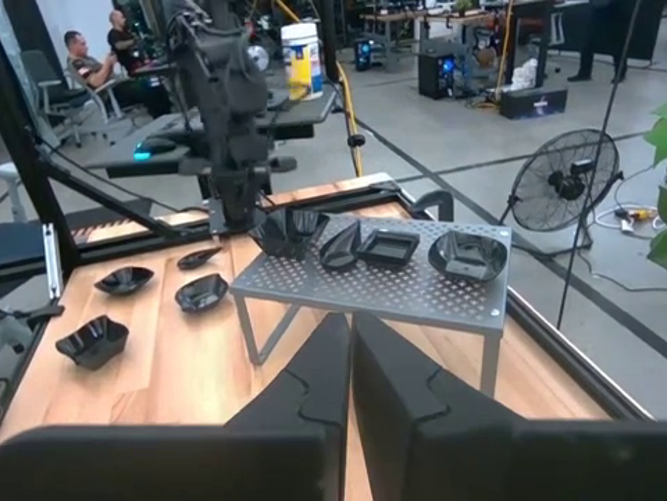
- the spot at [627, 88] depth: 4.58 metres
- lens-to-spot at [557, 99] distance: 4.14 metres
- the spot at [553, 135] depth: 3.70 metres
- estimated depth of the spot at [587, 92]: 4.64 metres
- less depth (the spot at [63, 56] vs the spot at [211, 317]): the spot at [211, 317]
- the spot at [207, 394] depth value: 0.59 metres
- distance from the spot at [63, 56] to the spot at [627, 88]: 5.89 metres
